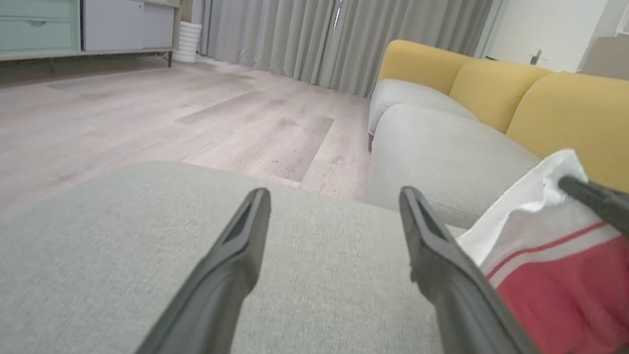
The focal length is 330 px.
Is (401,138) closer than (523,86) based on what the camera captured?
Yes

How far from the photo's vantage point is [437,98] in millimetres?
2006

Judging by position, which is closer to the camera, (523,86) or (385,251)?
(385,251)

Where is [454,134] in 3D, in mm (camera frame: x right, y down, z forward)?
(458, -139, 1042)

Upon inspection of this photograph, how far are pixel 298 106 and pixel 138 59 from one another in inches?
56.80

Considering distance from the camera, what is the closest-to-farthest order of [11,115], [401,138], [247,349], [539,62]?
[247,349], [401,138], [11,115], [539,62]

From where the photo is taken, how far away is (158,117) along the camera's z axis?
165.8cm

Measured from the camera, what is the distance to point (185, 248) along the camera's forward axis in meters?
0.305

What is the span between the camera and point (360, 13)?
3.335m

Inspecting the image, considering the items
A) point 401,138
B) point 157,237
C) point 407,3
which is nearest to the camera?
point 157,237

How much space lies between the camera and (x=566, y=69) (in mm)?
1652

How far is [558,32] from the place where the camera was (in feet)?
5.927

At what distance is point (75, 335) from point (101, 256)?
0.259 feet

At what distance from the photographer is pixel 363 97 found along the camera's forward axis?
3.591 meters

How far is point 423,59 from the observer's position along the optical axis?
2594mm

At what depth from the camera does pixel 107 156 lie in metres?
1.181

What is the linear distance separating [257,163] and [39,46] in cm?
128.1

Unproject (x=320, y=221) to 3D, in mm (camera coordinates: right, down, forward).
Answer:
(7, 52, 388)

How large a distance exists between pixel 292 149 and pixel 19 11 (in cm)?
138.5

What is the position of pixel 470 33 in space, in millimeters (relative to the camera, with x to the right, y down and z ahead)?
(1606, -1474, 3234)

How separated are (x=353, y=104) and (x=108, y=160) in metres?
2.243

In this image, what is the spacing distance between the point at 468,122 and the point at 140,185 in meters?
1.282
